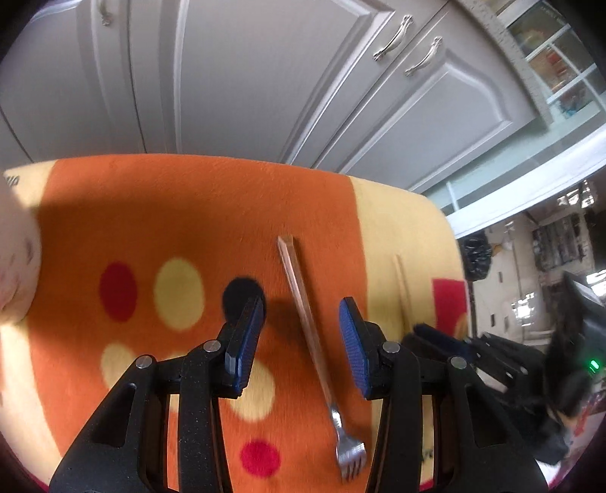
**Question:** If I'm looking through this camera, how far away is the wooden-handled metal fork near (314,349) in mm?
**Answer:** ~138mm

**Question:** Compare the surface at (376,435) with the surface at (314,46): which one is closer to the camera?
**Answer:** the surface at (376,435)

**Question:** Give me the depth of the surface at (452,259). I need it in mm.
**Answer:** ~224mm

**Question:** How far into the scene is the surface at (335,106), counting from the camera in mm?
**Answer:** ~403mm

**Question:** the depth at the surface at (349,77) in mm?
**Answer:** ~328mm

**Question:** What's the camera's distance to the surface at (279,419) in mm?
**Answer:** ~120mm

